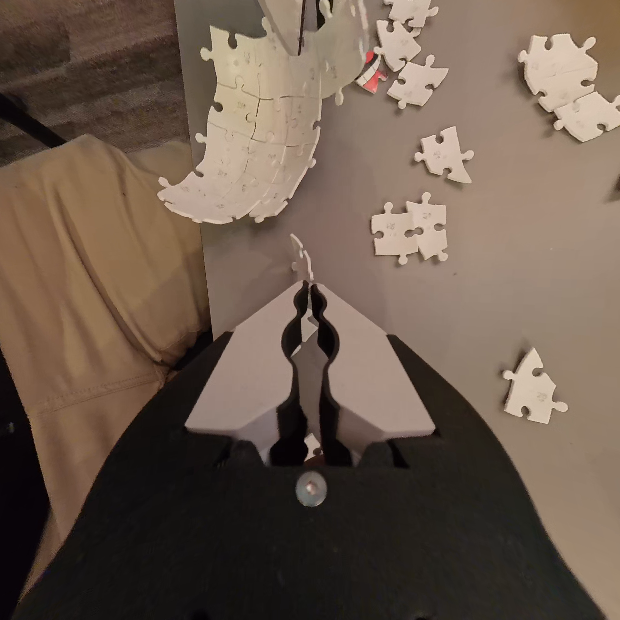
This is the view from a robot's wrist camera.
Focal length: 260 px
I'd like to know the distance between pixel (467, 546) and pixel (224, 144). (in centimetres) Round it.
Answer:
21 cm
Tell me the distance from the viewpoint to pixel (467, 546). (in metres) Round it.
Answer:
0.04 m
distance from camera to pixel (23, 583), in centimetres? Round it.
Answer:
18 cm
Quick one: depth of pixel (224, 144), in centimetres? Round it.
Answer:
17 cm
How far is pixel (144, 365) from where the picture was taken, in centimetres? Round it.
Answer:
25 cm
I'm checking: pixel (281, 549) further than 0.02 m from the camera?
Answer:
yes
